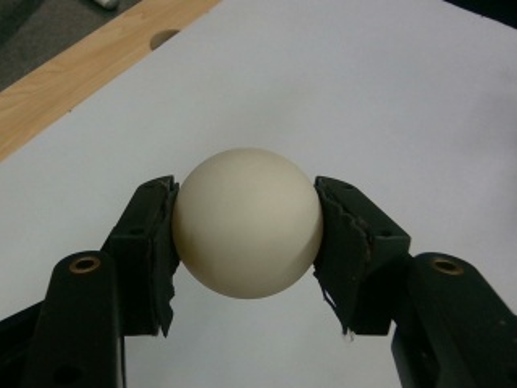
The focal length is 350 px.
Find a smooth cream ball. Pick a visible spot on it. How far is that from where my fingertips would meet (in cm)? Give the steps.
Where the fingertips would meet: pixel (243, 214), depth ≈ 11.2 cm
Smooth cream ball: pixel (246, 222), depth ≈ 8.3 cm
Ahead = object depth - fingertip depth = 8.3 - 11.2 = -2.9 cm
Right of the fingertips ≈ -0.2 cm
Down from the fingertips ≈ 0.0 cm
Distance = √(ahead² + right² + down²) = √((-2.9)² + (-0.2)² + 0.0²) = 2.9 cm
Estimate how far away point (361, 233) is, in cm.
7.6
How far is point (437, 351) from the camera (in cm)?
5.6
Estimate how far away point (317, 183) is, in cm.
10.3
